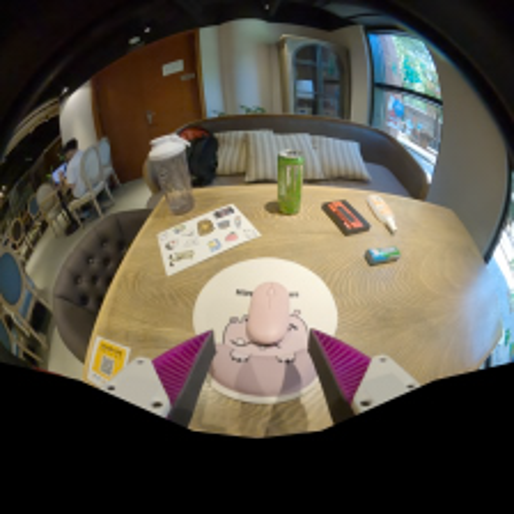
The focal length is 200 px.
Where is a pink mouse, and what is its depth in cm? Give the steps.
Pixel: (269, 317)
Edges: (248, 313), (287, 313)
Span in pixels = 287 - 248 = 39 px
Actual span ~ 5.9 cm
Distance = focal length * actual span / span in pixels = 200 * 5.9 / 39 = 30.3 cm
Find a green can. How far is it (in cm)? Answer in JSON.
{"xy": [290, 180], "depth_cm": 40.8}
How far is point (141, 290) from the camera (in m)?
0.346
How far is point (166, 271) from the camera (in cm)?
37.5
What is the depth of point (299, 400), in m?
0.209
